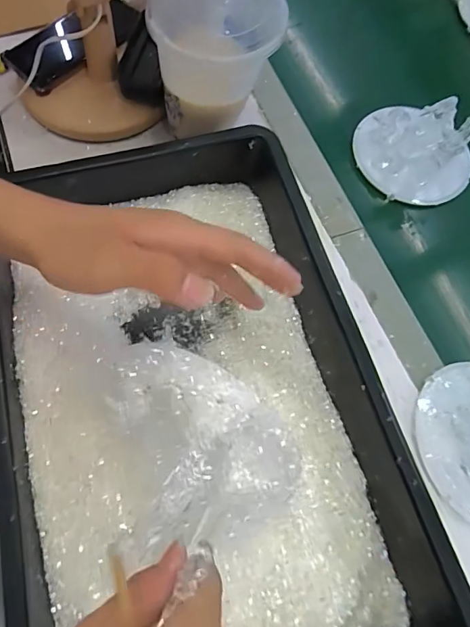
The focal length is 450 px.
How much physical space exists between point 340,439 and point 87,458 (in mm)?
199

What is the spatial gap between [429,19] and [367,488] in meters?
0.67

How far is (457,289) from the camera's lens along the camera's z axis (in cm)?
93.1

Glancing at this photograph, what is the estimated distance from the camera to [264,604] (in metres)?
0.35

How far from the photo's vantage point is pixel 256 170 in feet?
1.44

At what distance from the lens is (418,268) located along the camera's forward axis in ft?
3.10

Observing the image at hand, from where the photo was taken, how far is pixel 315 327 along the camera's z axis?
423 mm

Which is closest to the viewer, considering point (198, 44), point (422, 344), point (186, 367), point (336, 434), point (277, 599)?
point (186, 367)

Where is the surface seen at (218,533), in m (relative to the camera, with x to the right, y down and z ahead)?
(-0.017, 0.153, 0.360)

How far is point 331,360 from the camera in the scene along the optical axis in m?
0.42

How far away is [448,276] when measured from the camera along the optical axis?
93.0 centimetres

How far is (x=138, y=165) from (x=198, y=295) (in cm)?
19.4

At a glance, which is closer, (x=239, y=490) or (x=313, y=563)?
(x=239, y=490)

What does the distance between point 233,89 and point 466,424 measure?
0.35m

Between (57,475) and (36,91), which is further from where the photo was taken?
(36,91)

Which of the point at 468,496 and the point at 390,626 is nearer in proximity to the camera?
the point at 390,626

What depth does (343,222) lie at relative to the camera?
19.17 inches

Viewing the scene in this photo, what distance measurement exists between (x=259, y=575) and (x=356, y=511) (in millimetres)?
85

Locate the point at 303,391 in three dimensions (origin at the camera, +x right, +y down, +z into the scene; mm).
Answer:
(53, 60, 402)

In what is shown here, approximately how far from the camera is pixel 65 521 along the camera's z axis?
1.085ft

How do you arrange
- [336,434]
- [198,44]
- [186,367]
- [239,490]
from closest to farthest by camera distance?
1. [186,367]
2. [239,490]
3. [198,44]
4. [336,434]

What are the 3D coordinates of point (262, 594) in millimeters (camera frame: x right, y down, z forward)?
(13, 188, 357)

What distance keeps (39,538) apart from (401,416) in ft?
1.01
